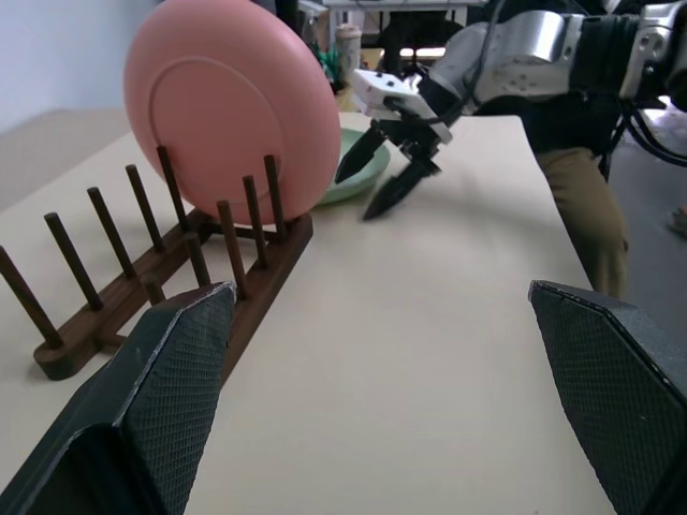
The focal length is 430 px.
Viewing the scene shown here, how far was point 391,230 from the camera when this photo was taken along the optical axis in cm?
40.3

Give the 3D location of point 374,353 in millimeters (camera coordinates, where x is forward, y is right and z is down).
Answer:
(283, 22, 63)

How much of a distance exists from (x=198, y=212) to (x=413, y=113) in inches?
8.87

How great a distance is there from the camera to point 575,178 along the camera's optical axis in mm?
894

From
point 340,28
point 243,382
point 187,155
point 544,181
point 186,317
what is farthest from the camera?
point 340,28

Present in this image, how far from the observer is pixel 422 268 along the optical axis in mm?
354

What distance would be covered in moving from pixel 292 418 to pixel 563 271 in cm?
24.5

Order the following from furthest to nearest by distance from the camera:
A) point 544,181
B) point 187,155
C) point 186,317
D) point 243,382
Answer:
1. point 544,181
2. point 187,155
3. point 243,382
4. point 186,317

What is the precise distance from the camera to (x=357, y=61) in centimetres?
120.0

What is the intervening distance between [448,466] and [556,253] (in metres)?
0.225

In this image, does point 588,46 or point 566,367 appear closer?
point 566,367

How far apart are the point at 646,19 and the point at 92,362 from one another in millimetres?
471

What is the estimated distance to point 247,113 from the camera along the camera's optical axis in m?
0.311

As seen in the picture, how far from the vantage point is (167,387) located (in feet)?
0.219

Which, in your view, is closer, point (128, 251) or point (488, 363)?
point (488, 363)

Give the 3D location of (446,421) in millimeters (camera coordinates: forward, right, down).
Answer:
(239, 59, 92)

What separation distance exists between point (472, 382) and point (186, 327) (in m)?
0.224

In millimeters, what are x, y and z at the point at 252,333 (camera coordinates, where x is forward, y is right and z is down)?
(302, -64, 53)

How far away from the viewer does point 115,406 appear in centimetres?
5.7

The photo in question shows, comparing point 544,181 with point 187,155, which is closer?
point 187,155

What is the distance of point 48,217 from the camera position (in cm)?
26.5

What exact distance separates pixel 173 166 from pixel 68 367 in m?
0.179

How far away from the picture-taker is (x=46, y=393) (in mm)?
268
